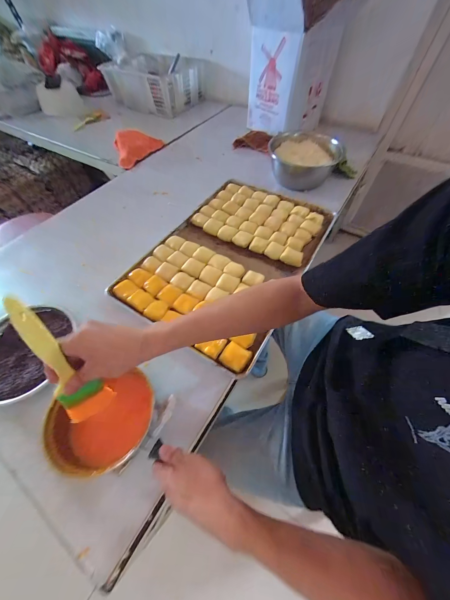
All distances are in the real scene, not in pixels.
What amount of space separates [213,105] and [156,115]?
0.296 meters

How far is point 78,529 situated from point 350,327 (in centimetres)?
59.9

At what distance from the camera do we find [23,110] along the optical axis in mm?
1057

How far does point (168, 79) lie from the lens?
94.7 centimetres

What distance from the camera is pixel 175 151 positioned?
3.237ft

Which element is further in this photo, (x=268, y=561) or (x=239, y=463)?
(x=239, y=463)

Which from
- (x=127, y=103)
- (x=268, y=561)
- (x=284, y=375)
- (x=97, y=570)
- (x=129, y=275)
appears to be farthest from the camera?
(x=127, y=103)

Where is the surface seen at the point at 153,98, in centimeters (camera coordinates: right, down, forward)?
(-32.1, -90.9, 99.3)

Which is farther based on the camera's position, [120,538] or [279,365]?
[279,365]

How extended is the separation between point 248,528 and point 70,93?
1787 mm

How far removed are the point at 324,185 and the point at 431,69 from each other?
2.596 feet

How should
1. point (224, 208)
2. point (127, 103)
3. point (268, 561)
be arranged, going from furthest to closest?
point (127, 103) → point (224, 208) → point (268, 561)

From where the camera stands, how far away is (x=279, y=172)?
0.747 metres

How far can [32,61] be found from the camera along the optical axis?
1.297 m

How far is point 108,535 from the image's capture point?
0.331 meters

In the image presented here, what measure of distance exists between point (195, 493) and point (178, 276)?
0.419 meters

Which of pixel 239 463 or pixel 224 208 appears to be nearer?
pixel 239 463

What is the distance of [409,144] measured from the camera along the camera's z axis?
3.984 feet

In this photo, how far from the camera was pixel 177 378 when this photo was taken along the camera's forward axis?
0.448 metres

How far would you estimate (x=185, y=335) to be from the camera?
30.5 cm

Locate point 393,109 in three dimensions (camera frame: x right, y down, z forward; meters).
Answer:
(0.809, -0.916, 1.058)

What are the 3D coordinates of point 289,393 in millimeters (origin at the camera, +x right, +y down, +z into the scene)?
(137, 198, 467)

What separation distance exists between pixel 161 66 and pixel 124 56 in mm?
171
